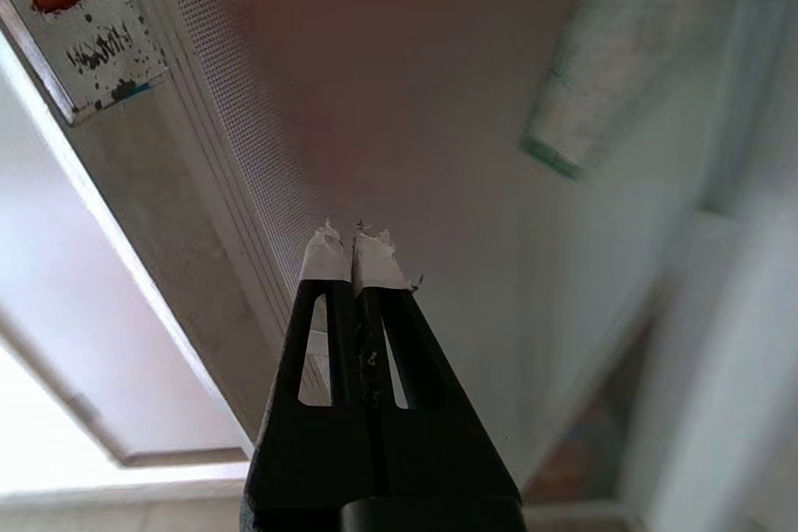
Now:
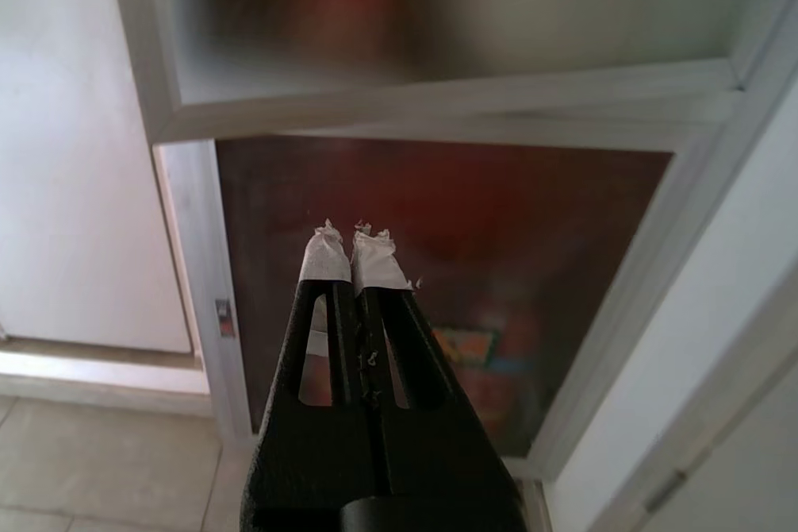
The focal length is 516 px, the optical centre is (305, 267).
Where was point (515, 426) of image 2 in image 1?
[594, 476]
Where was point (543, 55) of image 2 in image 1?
[525, 244]
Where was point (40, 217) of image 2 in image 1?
[139, 366]
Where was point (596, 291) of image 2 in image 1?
[634, 370]
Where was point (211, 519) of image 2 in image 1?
out of view
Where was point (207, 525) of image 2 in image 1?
out of view
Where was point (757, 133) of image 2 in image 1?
[737, 247]
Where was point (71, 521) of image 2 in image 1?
out of view
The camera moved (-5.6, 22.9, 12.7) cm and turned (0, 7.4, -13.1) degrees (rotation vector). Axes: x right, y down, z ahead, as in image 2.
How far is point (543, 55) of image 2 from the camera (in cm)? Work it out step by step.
Same point in image 1: (525, 244)
Lens distortion: small
With the camera's turn undone = (525, 244) rotated by (0, -7.4, 13.1) degrees = (450, 286)
Parallax in y = 286 − 55 = 231 px
Pixels from centre = 286 − 267 = 19 px
Depth = (focal length × move down − pixels from centre × move ahead) / parallax = (516 × 22.9 − 19 × 12.7) / 231 = (11816.4 − 241.3) / 231 = 11575.1 / 231 = 50.1 cm
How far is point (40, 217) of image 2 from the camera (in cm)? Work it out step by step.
Same point in image 1: (139, 366)
Lens distortion: small
With the camera's turn undone = (139, 366) rotated by (0, -7.4, 13.1) degrees = (43, 321)
Parallax in y = 321 − 217 = 104 px
Pixels from centre = 321 − 267 = 54 px
Depth = (focal length × move down − pixels from centre × move ahead) / parallax = (516 × 22.9 − 54 × 12.7) / 104 = (11816.4 − 685.8) / 104 = 11130.6 / 104 = 107.0 cm
